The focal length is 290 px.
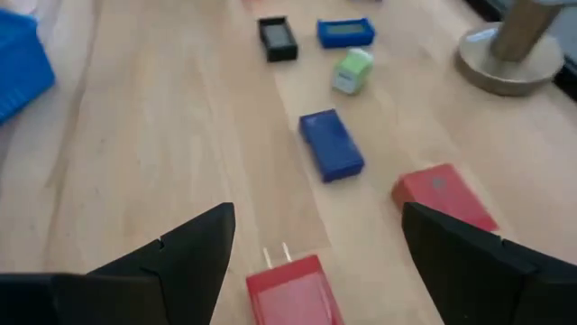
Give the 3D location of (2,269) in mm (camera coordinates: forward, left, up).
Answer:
(185, 184, -68)

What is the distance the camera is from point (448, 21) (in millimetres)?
380

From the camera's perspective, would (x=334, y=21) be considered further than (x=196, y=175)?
Yes

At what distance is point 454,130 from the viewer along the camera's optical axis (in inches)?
10.60

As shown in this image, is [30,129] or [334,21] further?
[334,21]

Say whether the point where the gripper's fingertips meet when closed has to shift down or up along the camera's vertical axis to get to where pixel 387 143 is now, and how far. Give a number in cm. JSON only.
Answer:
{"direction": "up", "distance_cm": 3.5}

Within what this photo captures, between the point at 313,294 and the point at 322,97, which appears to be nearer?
the point at 313,294

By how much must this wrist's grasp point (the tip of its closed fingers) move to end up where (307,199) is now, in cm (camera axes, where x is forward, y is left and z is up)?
(11.4, -0.3, -0.9)

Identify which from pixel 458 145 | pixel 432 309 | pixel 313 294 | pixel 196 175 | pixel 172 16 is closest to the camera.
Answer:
pixel 313 294

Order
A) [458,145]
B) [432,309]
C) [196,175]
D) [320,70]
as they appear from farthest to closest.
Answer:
[320,70] > [458,145] > [196,175] > [432,309]

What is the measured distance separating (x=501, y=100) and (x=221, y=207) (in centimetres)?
32.0

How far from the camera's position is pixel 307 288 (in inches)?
6.37

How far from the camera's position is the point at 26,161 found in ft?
0.76

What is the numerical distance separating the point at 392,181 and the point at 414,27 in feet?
0.79

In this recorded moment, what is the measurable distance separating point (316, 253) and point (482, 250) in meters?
0.14

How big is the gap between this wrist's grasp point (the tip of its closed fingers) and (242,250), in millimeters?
107

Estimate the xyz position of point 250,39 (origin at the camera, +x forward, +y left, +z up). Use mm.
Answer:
(338, 47, 144)

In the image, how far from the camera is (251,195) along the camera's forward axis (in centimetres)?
22.2

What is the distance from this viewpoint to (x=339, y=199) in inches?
8.81

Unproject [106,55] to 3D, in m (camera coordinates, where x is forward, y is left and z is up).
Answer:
(0.311, 0.198, 0.116)

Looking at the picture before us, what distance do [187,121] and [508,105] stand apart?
1.037ft

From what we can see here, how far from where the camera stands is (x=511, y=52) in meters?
0.29

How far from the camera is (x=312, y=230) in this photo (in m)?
0.21

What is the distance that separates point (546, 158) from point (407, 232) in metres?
0.24

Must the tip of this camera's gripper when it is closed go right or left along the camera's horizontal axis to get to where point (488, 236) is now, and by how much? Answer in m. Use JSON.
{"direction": "right", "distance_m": 0.040}

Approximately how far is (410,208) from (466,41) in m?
0.30

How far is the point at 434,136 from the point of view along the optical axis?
264 mm
